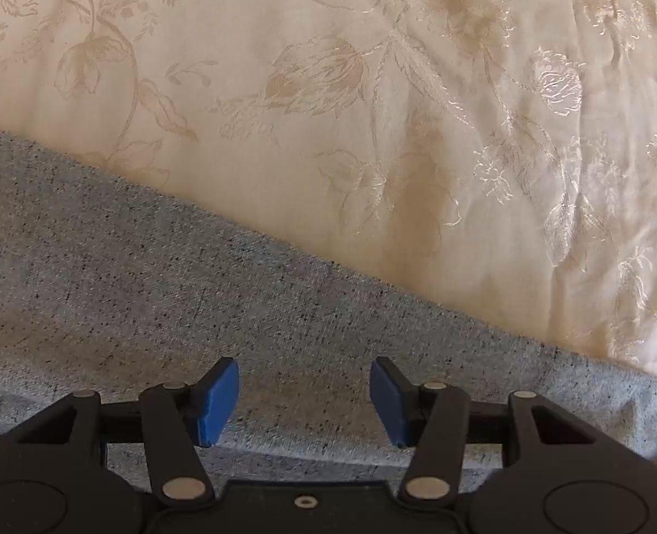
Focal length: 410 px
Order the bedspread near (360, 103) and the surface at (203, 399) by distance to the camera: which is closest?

Looks like the surface at (203, 399).

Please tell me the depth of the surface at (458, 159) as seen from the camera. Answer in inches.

Looks like 8.9 inches.

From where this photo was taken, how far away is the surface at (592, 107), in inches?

Estimated at 9.7 inches.

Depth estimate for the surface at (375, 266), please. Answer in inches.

The depth is 8.4 inches.

